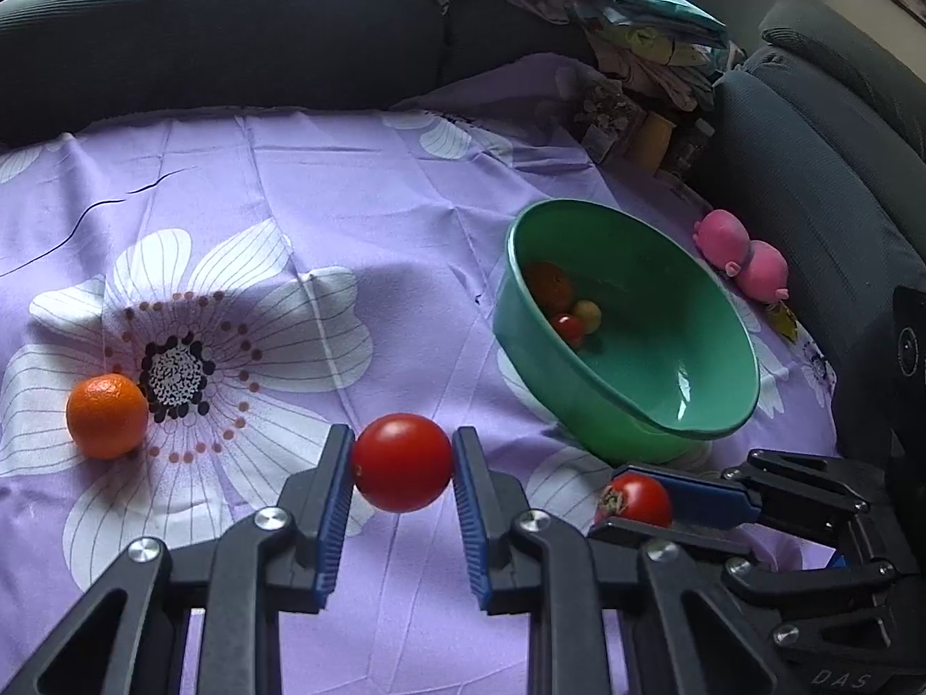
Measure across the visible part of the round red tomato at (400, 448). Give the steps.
True size ≈ 2.7 cm
Edges: (396, 412), (409, 512)
Size in pixels = √((409 − 396)² + (512 − 412)²) = 101 px
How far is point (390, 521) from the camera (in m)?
0.196
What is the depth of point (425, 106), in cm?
54.9
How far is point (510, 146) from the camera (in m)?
0.482
